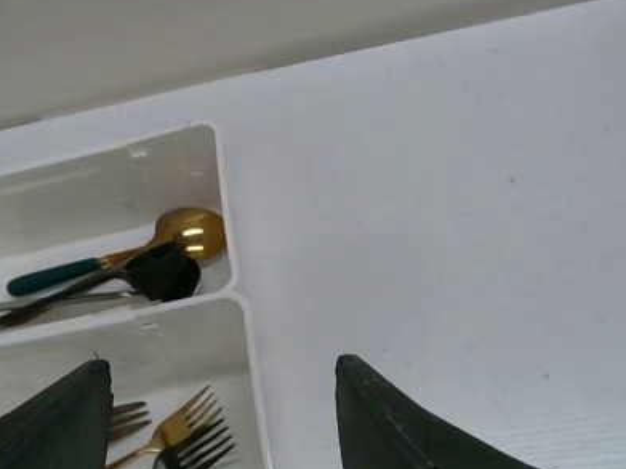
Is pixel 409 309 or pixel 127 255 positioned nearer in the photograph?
pixel 409 309

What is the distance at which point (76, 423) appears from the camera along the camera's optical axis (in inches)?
4.37

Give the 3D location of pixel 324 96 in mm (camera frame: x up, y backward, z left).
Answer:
(118, -563, -8)

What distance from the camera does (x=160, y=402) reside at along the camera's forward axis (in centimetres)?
41.8

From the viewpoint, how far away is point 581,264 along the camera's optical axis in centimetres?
44.4

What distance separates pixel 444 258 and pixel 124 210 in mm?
244

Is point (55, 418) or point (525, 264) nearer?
point (55, 418)

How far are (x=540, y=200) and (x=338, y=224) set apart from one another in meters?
0.145

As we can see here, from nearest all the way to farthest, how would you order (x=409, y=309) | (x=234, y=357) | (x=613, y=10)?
(x=234, y=357), (x=409, y=309), (x=613, y=10)

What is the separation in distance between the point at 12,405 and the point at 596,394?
385 millimetres

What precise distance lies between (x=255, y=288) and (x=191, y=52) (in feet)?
0.776

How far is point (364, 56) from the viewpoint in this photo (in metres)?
0.582

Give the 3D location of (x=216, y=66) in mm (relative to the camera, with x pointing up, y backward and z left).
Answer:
(153, -587, 89)

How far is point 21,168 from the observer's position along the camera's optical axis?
0.438 meters

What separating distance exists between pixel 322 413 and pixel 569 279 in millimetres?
188

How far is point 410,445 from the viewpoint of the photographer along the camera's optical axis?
0.292ft

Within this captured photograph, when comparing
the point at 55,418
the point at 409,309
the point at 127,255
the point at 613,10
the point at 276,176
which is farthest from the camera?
the point at 613,10

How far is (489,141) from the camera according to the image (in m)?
0.512

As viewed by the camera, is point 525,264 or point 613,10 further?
point 613,10

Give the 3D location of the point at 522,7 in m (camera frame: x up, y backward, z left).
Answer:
(0.197, -0.590, -0.181)

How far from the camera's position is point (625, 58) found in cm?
53.9

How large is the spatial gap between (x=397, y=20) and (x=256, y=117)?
15.0 cm

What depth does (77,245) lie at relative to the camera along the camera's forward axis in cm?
50.3
